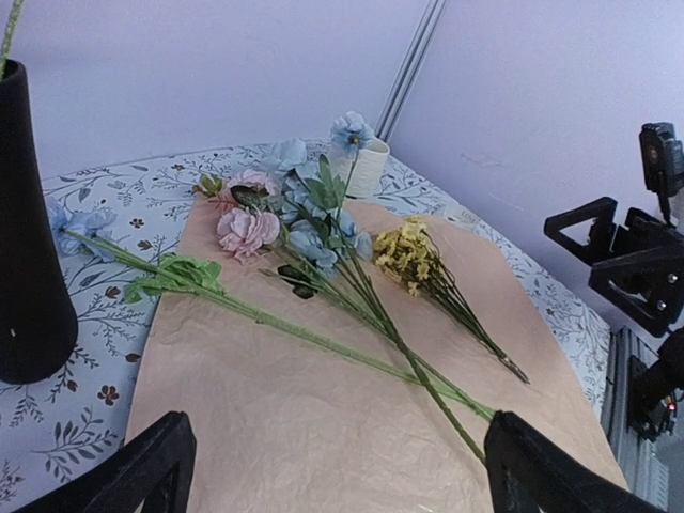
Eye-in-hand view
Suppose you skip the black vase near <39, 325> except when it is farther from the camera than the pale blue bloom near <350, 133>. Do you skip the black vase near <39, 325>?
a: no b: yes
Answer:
b: yes
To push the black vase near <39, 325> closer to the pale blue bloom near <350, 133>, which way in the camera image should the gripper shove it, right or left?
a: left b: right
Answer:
b: right
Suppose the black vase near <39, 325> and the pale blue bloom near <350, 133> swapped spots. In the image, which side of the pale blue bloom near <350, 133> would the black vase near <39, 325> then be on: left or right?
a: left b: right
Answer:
b: right
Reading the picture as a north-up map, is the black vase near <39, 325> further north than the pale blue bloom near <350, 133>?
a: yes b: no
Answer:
b: no
